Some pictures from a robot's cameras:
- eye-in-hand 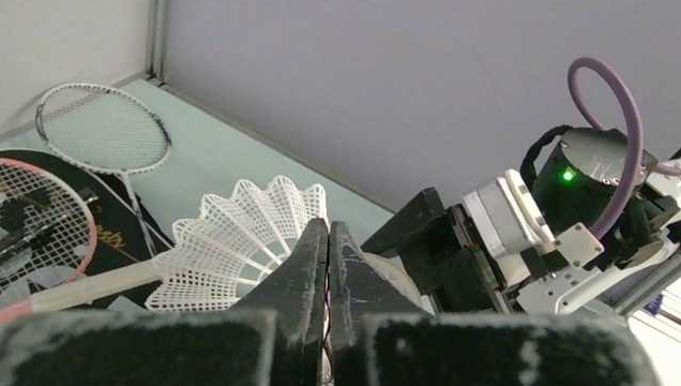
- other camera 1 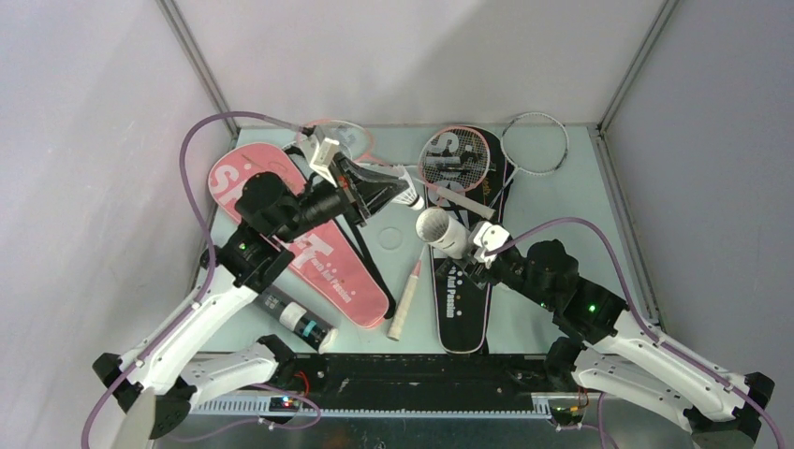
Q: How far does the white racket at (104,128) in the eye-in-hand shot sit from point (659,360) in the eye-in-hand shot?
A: 40.1 inches
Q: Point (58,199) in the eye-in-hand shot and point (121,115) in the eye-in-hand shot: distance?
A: 10.1 inches
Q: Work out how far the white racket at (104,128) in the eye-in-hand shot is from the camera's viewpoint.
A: 30.2 inches
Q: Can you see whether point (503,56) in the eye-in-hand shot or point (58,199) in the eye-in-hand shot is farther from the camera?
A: Point (503,56) in the eye-in-hand shot
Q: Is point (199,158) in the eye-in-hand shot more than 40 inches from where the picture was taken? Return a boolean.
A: False
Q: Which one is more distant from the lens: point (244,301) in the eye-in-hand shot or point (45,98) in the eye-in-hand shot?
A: Point (45,98) in the eye-in-hand shot
